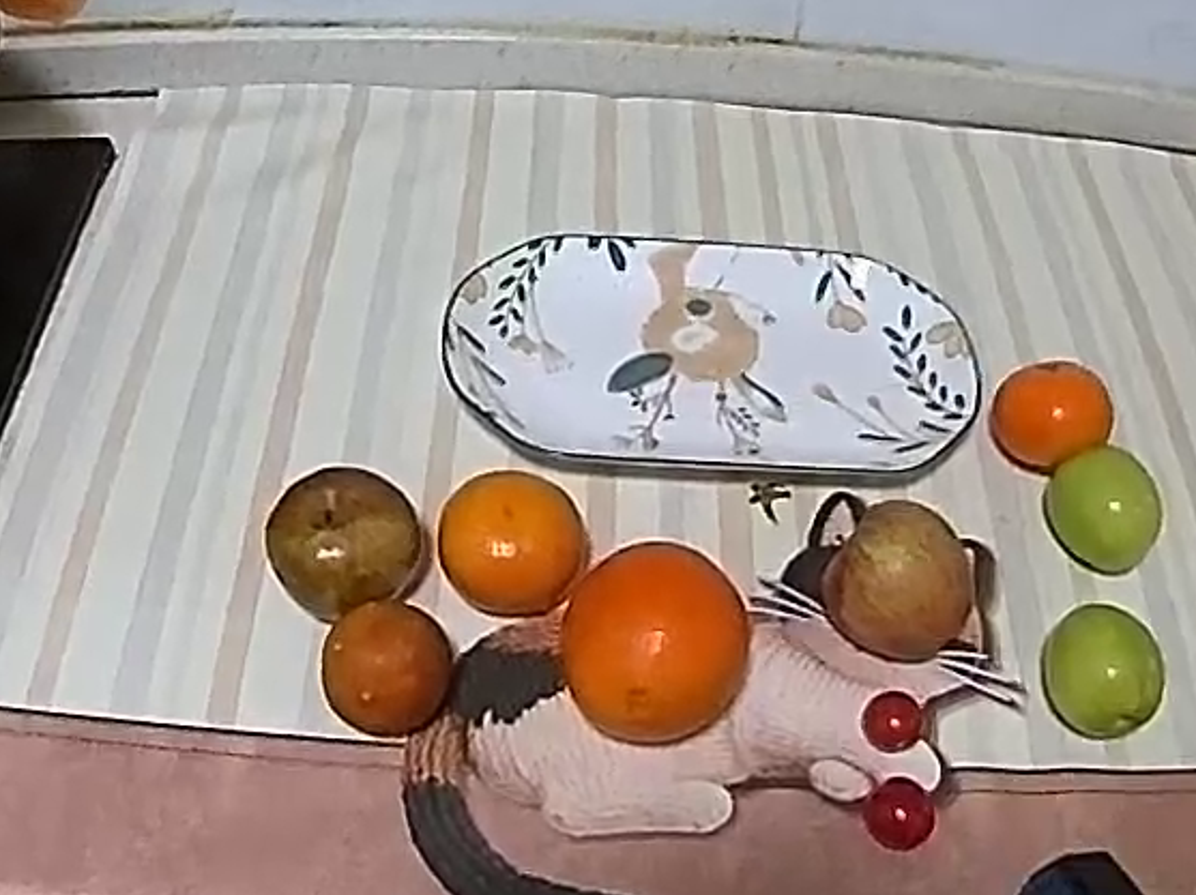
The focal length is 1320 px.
Suppose the brownish apple and the pear-like fruit at x=902, y=576 swapped spots. In the image, which side of the pear-like fruit at x=902, y=576 would the brownish apple then be on: left or right?
Answer: right
Scanning the photo from left to right, which object comes up first: the pear-like fruit at x=902, y=576 or the brownish apple?
Answer: the brownish apple
